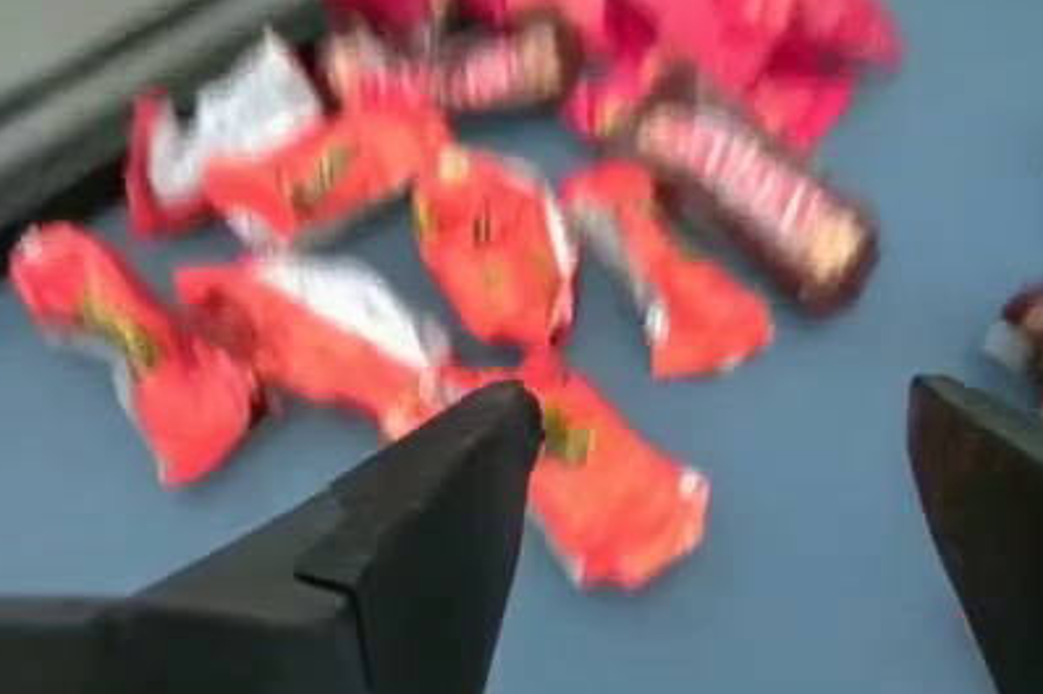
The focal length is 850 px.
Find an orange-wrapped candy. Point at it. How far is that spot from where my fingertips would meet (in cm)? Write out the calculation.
Where the fingertips would meet: pixel (713, 429), depth ≈ 11.0 cm
Orange-wrapped candy: pixel (294, 195), depth ≈ 23.7 cm
Ahead = object depth − fingertip depth = 23.7 − 11.0 = 12.7 cm
Right of the fingertips ≈ -10.5 cm
Down from the fingertips ≈ -4.3 cm
Distance = √(ahead² + right² + down²) = √(12.7² + (-10.5)² + (-4.3)²) = 17.0 cm
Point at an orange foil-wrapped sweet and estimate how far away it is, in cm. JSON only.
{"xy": [189, 391], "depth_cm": 20.5}
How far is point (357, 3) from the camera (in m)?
0.26
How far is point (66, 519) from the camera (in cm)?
20.2
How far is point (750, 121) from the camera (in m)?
0.27
